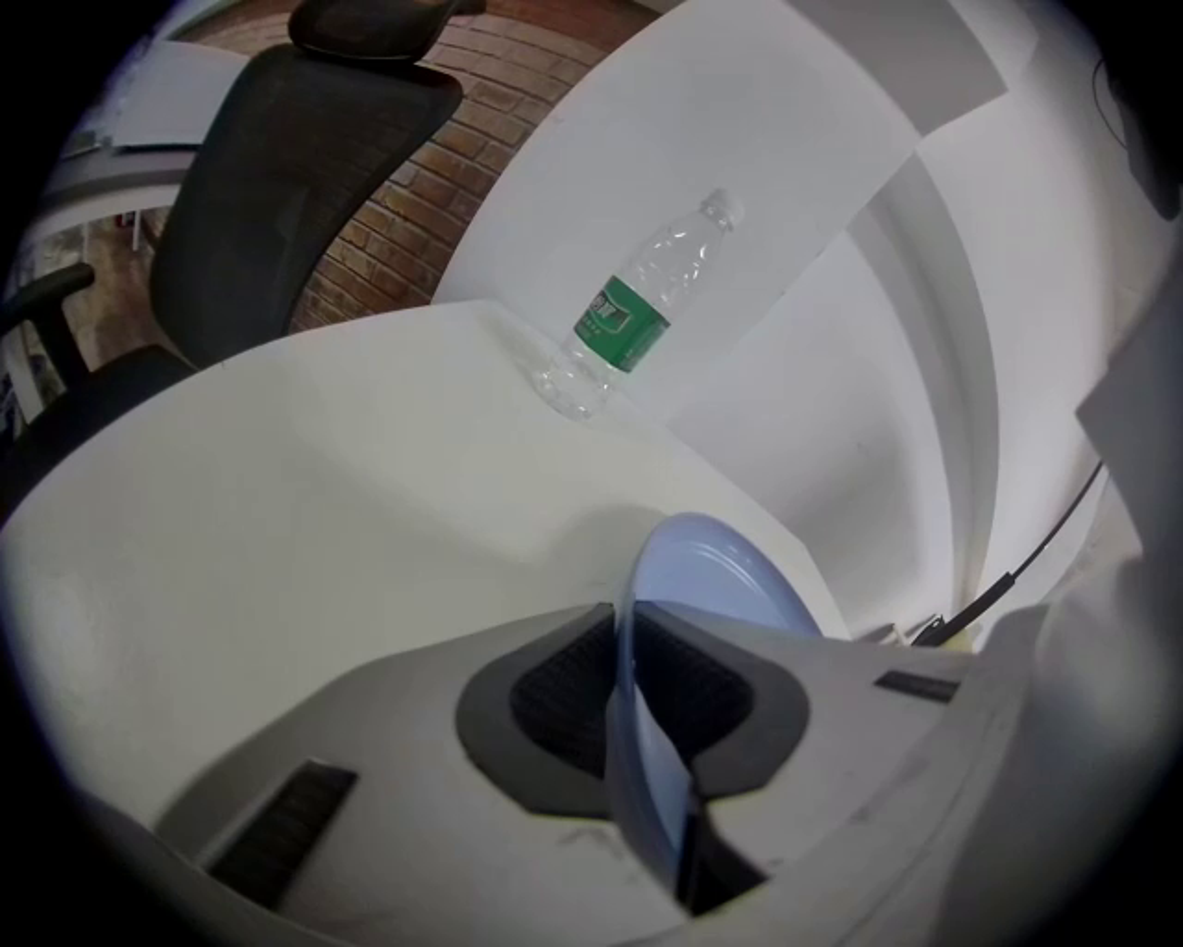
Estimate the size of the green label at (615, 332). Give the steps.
Actual size ≈ 5.4 cm
Endpoints: (597, 354), (643, 298)
Size in the image = √((643 − 597)² + (354 − 298)²) = 72 px
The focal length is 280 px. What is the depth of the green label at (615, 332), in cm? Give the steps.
Depth = focal length × actual size ÷ size in the image = 280 × 5.4 ÷ 72 = 21.0 cm
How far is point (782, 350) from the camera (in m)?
0.449
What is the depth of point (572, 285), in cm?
33.0
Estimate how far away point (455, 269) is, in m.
0.314
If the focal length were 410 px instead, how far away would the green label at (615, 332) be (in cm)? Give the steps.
Depth = focal length × actual size ÷ size in the image = 410 × 5.4 ÷ 72 = 30.8 cm
